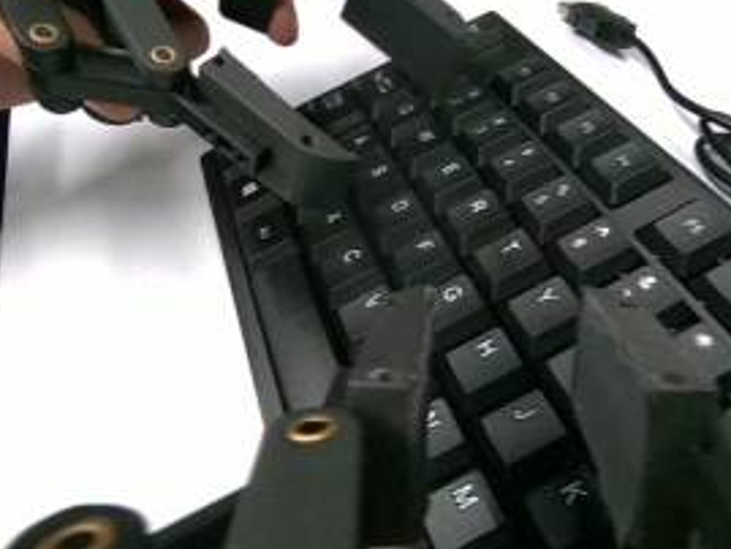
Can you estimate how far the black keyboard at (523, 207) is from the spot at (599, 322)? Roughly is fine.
I'd say 0.08 m.
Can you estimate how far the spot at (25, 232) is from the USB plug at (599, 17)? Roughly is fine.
I'd say 0.25 m.
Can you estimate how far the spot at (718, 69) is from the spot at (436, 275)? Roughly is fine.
I'd say 0.14 m.
